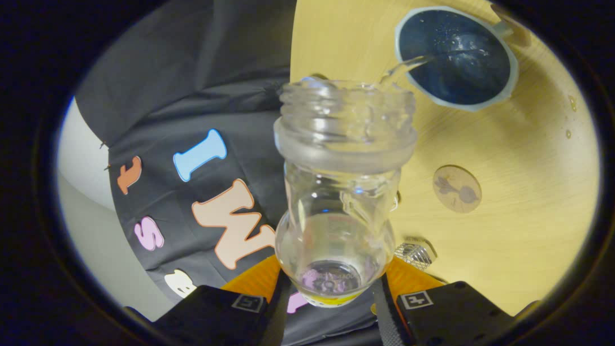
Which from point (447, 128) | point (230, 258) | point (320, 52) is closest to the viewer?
point (447, 128)

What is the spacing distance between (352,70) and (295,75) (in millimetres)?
305

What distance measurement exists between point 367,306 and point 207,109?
1.409 metres

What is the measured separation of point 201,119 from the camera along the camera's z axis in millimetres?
834

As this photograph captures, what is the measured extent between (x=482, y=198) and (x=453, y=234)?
0.132 m

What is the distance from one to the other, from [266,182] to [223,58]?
74.6 cm

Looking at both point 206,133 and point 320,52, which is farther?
point 206,133

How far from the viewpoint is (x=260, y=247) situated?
27.48 inches

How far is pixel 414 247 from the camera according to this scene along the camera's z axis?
1.053 feet

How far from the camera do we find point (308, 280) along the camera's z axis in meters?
0.086

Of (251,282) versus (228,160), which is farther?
(228,160)

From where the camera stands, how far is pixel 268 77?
0.877 m

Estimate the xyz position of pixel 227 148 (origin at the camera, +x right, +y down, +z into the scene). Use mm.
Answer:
(-374, -131, 799)

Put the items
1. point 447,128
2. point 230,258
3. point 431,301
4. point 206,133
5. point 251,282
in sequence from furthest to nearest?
point 206,133 → point 230,258 → point 447,128 → point 251,282 → point 431,301

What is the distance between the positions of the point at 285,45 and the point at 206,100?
0.541 metres

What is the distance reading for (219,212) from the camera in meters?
0.730

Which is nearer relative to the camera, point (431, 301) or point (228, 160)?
point (431, 301)

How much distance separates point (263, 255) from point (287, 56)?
3.775 ft

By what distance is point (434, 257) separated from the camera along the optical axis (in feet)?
0.985

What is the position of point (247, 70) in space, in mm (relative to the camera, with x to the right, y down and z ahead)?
(-358, -648, 848)

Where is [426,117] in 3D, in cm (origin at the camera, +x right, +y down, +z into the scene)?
(15.4, -8.8, 19.8)

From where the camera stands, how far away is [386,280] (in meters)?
0.083

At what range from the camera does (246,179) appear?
76.6 cm
